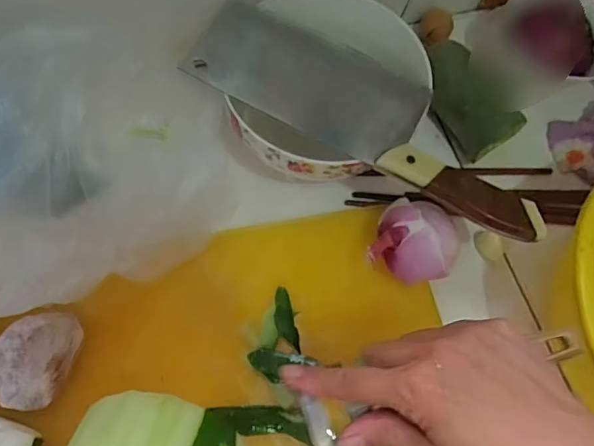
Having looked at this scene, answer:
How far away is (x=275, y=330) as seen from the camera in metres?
0.406

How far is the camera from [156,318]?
39.1 centimetres

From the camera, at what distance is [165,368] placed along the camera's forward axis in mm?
387

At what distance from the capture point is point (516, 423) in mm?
253

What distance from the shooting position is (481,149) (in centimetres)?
47.8

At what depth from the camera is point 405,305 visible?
1.437 feet

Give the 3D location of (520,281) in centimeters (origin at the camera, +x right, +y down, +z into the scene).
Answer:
(19.5, 5.2, 46.9)

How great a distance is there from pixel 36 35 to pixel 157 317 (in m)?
0.225

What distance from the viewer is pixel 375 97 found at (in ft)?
1.369

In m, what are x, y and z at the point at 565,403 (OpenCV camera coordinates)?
(0.130, 0.088, 0.265)

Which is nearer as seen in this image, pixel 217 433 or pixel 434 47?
pixel 217 433

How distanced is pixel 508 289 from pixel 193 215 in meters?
0.284

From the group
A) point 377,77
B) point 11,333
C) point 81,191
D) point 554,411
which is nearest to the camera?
point 554,411

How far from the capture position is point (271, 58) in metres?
0.420

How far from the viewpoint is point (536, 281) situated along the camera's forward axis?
1.511 feet

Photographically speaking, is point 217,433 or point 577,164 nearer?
point 217,433

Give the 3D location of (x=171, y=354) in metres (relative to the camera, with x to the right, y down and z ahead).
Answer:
(-0.100, 0.104, 0.389)

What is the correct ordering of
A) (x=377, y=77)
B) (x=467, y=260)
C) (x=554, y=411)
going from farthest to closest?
(x=467, y=260)
(x=377, y=77)
(x=554, y=411)

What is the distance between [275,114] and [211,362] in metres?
0.204

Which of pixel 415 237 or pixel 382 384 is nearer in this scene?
pixel 382 384

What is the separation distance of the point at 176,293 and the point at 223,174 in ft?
0.356

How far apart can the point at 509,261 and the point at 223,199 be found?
262 millimetres

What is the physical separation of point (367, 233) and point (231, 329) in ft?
0.498
